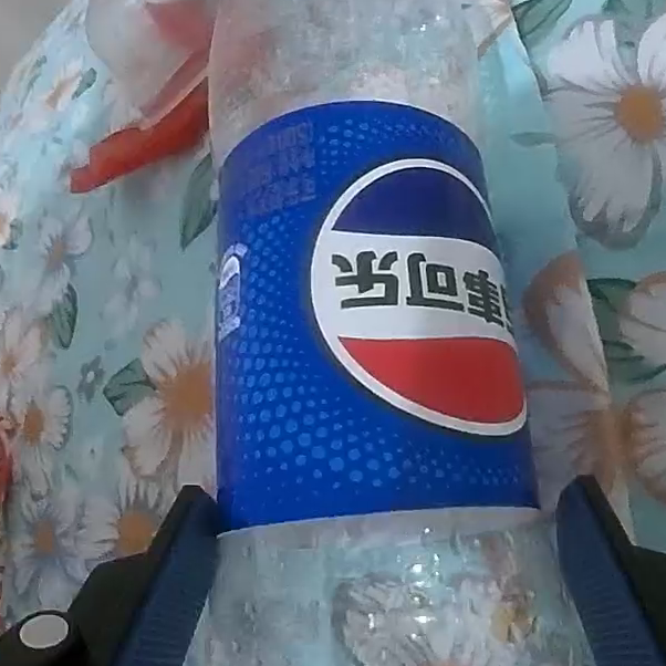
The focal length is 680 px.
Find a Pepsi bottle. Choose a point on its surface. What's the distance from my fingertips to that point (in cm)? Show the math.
Where the fingertips would meet: pixel (390, 518), depth ≈ 12.9 cm
Pepsi bottle: pixel (393, 640), depth ≈ 9.4 cm
Ahead = object depth - fingertip depth = 9.4 - 12.9 = -3.5 cm
Right of the fingertips ≈ 0.0 cm
Down from the fingertips ≈ 0.9 cm
Total distance = √(ahead² + right² + down²) = √((-3.5)² + 0.0² + 0.9²) = 3.6 cm
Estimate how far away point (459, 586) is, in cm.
9.8
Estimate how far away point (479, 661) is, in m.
0.093
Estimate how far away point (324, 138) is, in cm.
13.0
